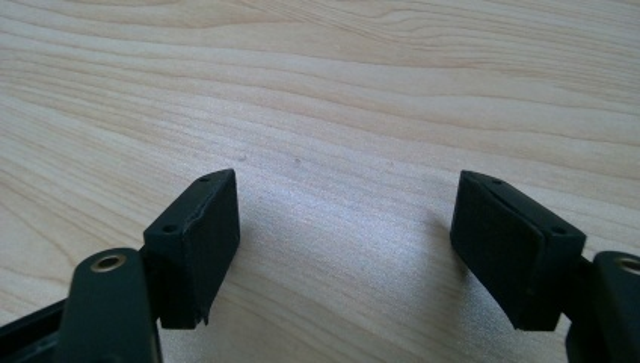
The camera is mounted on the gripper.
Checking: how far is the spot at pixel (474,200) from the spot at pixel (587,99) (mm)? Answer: 95 millimetres
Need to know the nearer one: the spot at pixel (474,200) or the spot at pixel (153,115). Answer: the spot at pixel (474,200)
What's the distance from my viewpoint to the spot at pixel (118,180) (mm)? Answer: 114 millimetres
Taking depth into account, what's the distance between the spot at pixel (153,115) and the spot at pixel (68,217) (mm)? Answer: 46 millimetres
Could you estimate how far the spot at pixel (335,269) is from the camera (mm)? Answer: 99 millimetres
